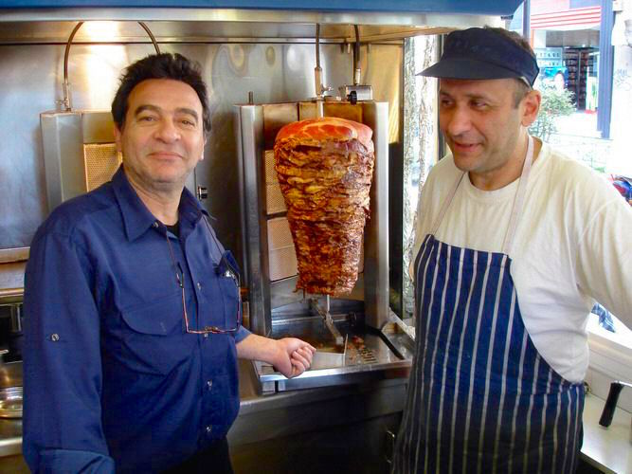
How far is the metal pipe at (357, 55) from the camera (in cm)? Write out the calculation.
Edges: (357, 24), (356, 85)
True span ≈ 23.2 cm
Apparent span = √((357 − 356)² + (85 − 24)²) = 61 px
Focal length ≈ 620 px
Depth = focal length × true span / apparent span = 620 × 23.2 / 61 = 235.8 cm
